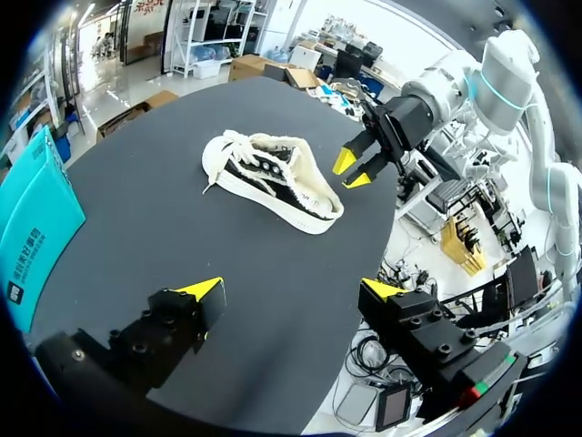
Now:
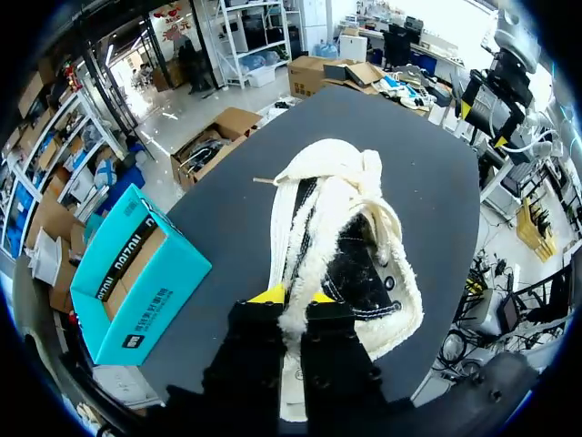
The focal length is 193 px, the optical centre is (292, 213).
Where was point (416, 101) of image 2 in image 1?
[347, 110]
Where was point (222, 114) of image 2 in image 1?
[155, 95]
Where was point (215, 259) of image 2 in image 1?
[91, 213]
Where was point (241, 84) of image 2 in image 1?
[185, 73]
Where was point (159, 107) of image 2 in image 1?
[106, 84]
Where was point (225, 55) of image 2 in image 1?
[180, 41]
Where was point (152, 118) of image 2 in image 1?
[96, 93]
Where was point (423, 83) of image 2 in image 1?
[359, 96]
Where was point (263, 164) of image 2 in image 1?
[162, 127]
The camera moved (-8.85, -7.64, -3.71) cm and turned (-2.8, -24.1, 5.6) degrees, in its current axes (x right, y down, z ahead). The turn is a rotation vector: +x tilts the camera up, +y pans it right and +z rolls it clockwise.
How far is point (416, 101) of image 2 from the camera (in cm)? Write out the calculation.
In image 1: (347, 110)
Lens distortion: too large to triangulate
Estimated depth ≈ 95.5 cm
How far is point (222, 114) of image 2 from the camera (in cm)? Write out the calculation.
In image 1: (155, 95)
Lens distortion: too large to triangulate
Estimated depth ≈ 144.6 cm
